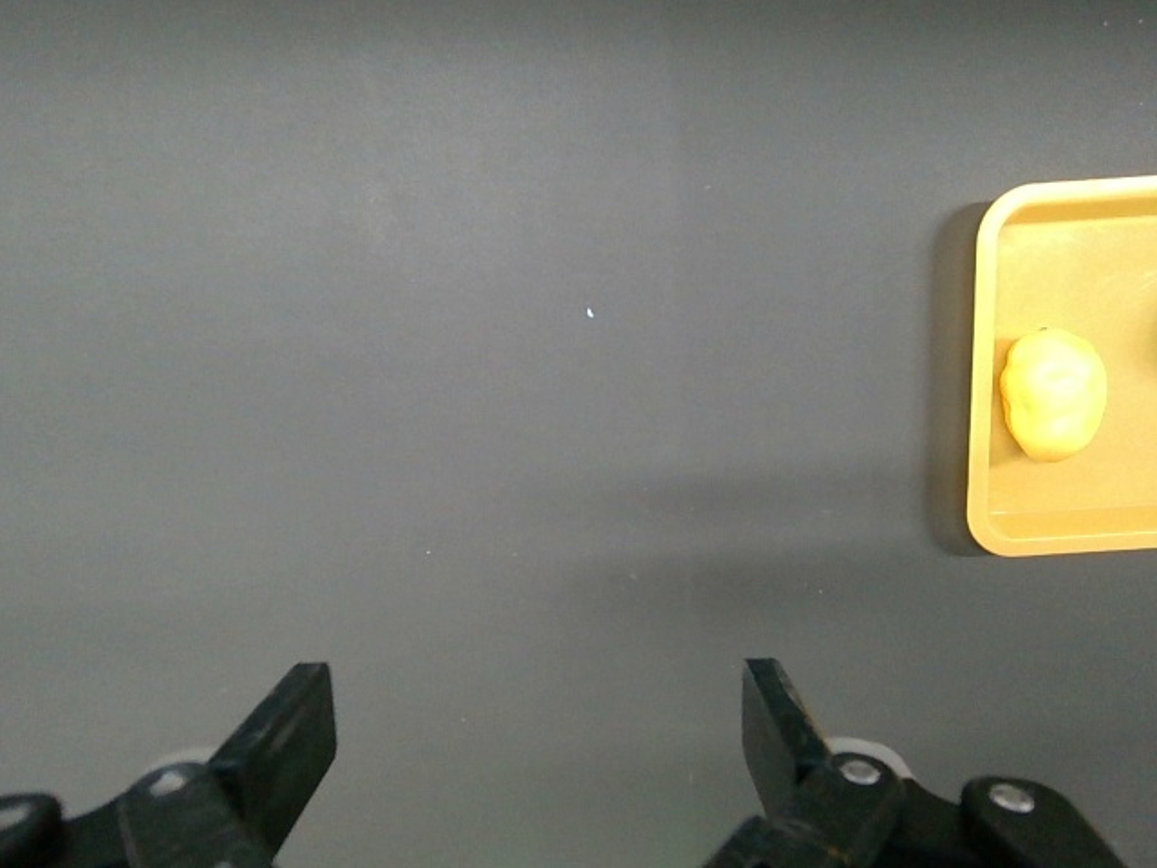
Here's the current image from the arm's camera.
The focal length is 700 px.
**Question:** What is the longest measurement of the potato at (1053, 391), in cm?
**Answer:** Around 8.9 cm, longest side.

**Question:** What's the distance between the potato at (1053, 391) and the tray at (1067, 525), in cm?
**Answer:** The distance is about 12.5 cm.

**Question:** What's the distance to the tray at (1067, 525) from the camera position, in cm?
**Answer:** Somewhere near 52.0 cm.

